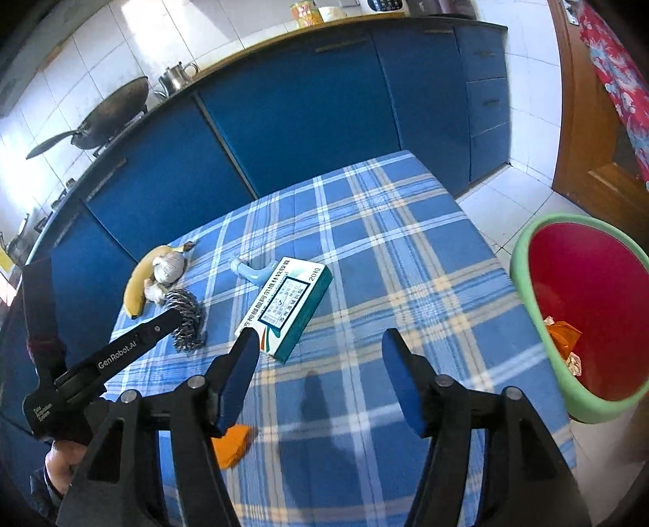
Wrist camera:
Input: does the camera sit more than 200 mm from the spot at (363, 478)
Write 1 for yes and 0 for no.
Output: 0
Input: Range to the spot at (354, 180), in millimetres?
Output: Roughly 324 mm
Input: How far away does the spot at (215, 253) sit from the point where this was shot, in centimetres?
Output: Roughly 32.7 cm
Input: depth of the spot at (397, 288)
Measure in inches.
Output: Roughly 7.8 in
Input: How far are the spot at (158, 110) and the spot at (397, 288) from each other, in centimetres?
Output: Roughly 57.2 cm
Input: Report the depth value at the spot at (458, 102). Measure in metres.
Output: Roughly 0.656 m
